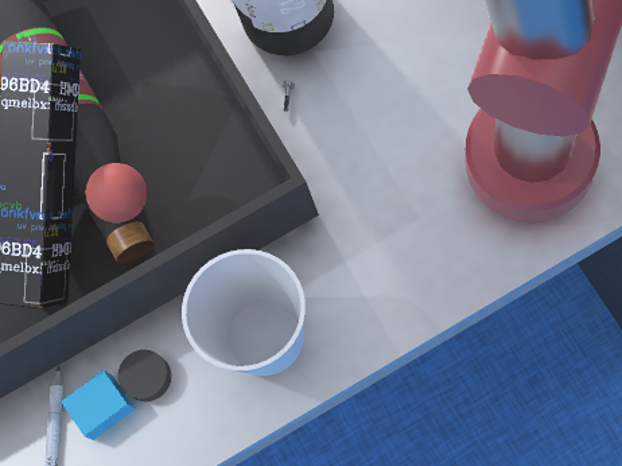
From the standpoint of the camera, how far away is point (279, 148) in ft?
2.703

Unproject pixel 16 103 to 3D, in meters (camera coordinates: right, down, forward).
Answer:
(-0.205, -0.091, 0.824)

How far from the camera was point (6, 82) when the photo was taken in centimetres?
82.5

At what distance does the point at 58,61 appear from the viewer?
0.822m

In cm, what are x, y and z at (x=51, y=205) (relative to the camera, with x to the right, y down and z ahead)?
(-18.3, -2.0, 83.1)

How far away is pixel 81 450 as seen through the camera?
853mm

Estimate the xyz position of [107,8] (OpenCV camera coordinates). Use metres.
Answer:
(-0.166, -0.184, 0.958)

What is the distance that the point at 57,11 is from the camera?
0.963 meters

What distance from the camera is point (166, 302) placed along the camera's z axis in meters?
0.878

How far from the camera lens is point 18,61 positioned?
0.822 metres

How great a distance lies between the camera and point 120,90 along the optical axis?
0.934 m

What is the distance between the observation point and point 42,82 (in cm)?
81.7
